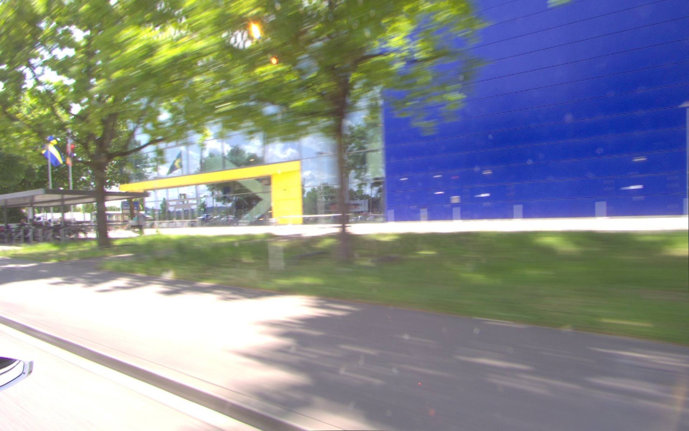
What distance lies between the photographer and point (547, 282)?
6.18 m

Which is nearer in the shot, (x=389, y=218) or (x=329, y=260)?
(x=329, y=260)

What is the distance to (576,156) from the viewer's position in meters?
19.5

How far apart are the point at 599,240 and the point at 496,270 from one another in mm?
3863

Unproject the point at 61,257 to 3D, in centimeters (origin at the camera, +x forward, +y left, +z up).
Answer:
(1191, 959, -115)

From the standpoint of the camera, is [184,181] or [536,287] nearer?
[536,287]

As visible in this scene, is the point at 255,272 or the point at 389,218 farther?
the point at 389,218

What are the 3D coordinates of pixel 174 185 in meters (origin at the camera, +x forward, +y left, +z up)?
(38.81, 18.80, 3.82)

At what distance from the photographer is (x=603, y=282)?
5922 mm

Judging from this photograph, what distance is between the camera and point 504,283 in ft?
20.7

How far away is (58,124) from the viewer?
13013 mm

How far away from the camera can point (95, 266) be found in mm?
10267

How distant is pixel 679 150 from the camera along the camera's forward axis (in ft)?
57.0

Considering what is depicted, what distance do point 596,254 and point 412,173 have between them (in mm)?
16477

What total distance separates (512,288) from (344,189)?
4.27 meters

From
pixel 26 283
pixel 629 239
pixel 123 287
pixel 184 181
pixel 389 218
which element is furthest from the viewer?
pixel 184 181

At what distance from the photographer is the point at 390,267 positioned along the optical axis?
882 centimetres

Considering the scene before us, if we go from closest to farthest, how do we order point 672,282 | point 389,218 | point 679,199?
1. point 672,282
2. point 679,199
3. point 389,218

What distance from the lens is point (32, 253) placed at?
13983mm

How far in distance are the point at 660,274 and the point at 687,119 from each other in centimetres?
1680

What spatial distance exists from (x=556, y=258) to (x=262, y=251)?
7.97m

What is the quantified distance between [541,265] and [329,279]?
4.38 m

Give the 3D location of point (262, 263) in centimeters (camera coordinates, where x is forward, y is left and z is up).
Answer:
(979, 229, -110)
